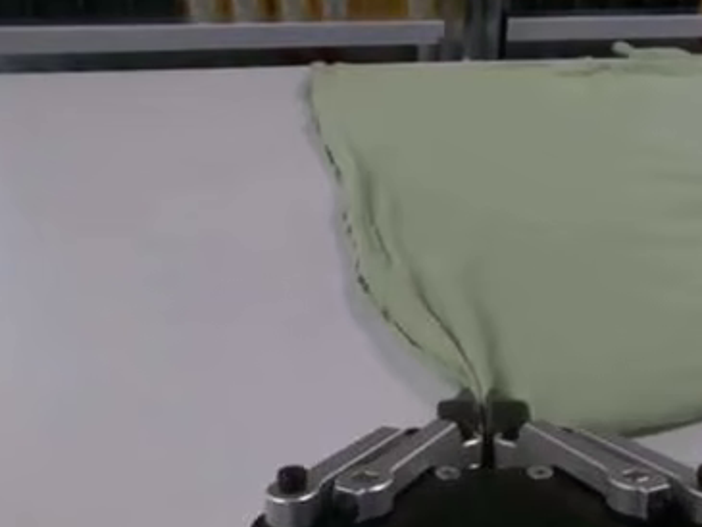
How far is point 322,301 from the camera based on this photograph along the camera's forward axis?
0.306m

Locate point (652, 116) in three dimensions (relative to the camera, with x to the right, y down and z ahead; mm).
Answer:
(244, -119, 484)

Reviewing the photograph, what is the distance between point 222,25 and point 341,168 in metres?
0.764

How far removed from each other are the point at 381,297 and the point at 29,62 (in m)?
1.209

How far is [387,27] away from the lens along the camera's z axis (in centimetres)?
109.1

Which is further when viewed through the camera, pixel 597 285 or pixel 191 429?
pixel 597 285

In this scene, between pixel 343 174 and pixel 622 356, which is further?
pixel 343 174

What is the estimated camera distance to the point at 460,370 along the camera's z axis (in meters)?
0.265

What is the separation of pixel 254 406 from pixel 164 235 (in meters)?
0.147

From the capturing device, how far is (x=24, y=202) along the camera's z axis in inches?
15.79

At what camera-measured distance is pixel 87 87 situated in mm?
571

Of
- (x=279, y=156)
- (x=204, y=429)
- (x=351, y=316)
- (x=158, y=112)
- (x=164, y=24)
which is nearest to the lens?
(x=204, y=429)

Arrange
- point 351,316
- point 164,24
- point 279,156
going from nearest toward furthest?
1. point 351,316
2. point 279,156
3. point 164,24

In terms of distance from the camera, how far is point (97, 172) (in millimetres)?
431

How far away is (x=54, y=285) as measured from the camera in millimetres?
327

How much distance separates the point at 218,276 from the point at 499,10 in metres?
0.863

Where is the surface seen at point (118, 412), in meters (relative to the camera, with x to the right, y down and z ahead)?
(-0.086, 0.056, 0.253)

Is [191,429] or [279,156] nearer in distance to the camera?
[191,429]

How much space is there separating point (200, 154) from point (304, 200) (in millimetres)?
102

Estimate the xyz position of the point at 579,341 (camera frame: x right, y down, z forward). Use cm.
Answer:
(10.0, 3.4, 26.6)

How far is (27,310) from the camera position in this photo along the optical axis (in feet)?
1.023

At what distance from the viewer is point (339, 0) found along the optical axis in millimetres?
1082

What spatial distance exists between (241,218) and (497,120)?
22.3cm
